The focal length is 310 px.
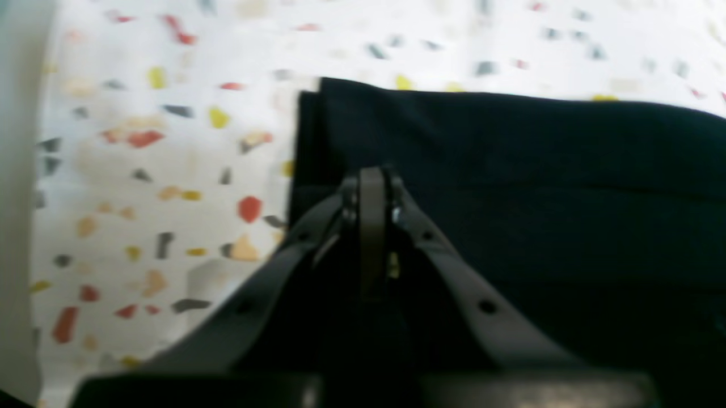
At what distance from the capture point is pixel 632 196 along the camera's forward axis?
0.490ft

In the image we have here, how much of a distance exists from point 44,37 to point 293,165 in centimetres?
14.6

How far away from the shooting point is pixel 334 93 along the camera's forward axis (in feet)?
0.497

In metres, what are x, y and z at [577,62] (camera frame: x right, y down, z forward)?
(0.106, -0.074, 0.155)

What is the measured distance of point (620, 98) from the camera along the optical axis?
0.156 metres

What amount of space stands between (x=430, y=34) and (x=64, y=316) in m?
0.232

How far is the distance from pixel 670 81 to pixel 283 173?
20.5 centimetres

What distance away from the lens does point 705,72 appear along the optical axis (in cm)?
15.7

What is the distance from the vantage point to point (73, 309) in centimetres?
15.2

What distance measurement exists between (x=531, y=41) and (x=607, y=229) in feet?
0.329

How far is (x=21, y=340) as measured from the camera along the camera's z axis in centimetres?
15.4

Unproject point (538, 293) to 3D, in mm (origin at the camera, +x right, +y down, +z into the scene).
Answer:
(80, 41, 146)

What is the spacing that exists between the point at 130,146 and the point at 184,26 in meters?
0.067

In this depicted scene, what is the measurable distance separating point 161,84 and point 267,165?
0.068m

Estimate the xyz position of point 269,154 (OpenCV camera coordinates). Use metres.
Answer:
(-0.050, -0.027, 0.156)

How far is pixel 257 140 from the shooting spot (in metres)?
0.156

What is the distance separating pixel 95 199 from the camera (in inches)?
6.03

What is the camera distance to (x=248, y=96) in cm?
15.5
